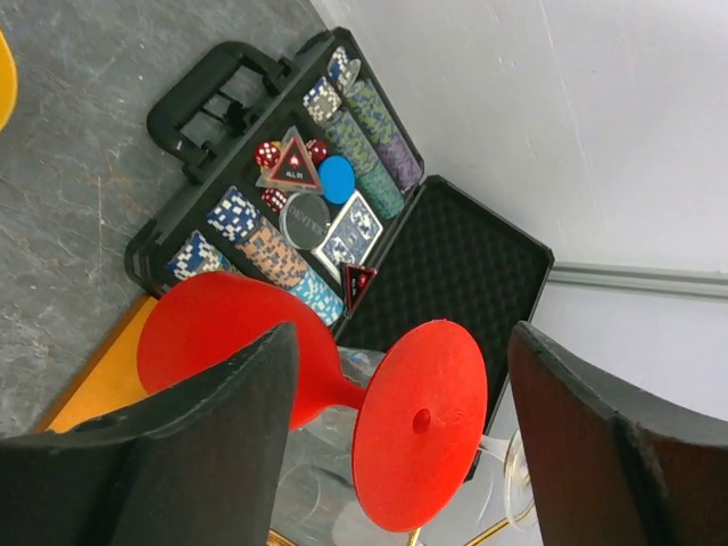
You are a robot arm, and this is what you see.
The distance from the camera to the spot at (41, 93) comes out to three hundred eighty-two millimetres.
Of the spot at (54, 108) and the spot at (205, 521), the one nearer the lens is the spot at (205, 521).
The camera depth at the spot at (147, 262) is three hundred ninety-five millimetres.
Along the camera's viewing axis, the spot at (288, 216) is four hundred seventy-nine millimetres out.
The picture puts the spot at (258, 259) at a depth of four hundred fifty-six millimetres.
